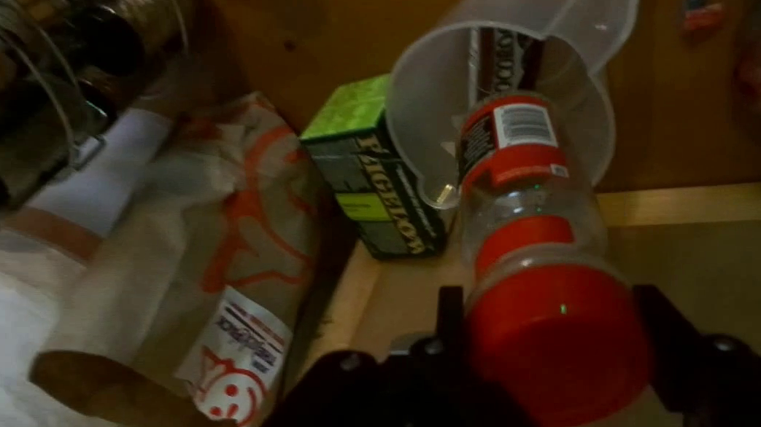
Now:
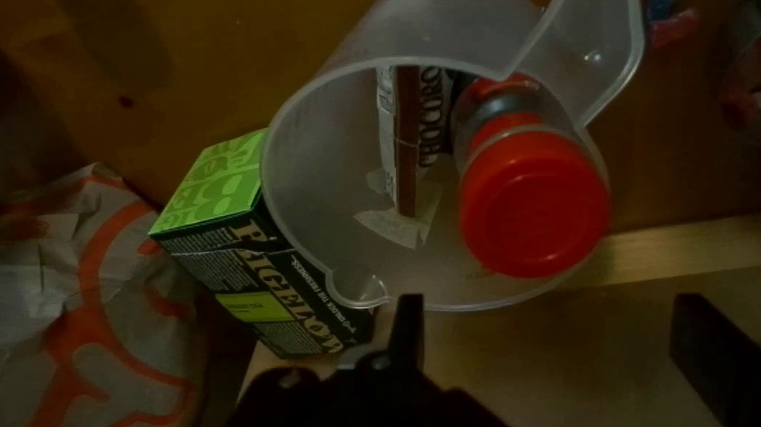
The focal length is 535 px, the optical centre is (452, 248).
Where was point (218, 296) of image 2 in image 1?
[338, 196]
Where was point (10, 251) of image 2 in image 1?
[199, 147]
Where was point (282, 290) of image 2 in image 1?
[386, 192]
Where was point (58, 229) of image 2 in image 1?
[230, 135]
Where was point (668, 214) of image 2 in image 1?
[695, 174]
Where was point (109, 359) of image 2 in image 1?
[260, 229]
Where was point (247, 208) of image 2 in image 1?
[372, 124]
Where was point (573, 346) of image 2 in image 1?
hidden
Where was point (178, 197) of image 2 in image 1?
[320, 116]
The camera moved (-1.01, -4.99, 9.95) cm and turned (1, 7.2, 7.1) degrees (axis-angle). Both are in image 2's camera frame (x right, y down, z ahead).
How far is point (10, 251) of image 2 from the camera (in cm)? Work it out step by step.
Match in image 1: (199, 147)
Lens distortion: small
Without the rotation = (199, 147) rotated by (-1, -7.2, -7.1) degrees = (101, 188)
Shift in x = 101 − 10 = 91 px
Pixels from centre = 101 − 452 = -351 px
Depth = (focal length × move right − pixels from centre × move ahead) / shift = (535 × (-1.01) − (-351) × 9.95) / 91 = (-540.35 − (-3492.45)) / 91 = 2952.1 / 91 = 32.4 cm
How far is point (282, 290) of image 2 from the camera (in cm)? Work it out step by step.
Match in image 1: (386, 192)
Lens distortion: small
Without the rotation = (386, 192) rotated by (-1, -7.2, -7.1) degrees = (311, 213)
Shift in y = 213 − 290 = -77 px
Pixels from centre = 213 − 248 = -35 px
Depth = (focal length × move down − pixels from centre × move ahead) / shift = (535 × (-4.99) − (-35) × 9.95) / (-77) = (-2669.65 − (-348.25)) / (-77) = -2321.4 / (-77) = 30.1 cm
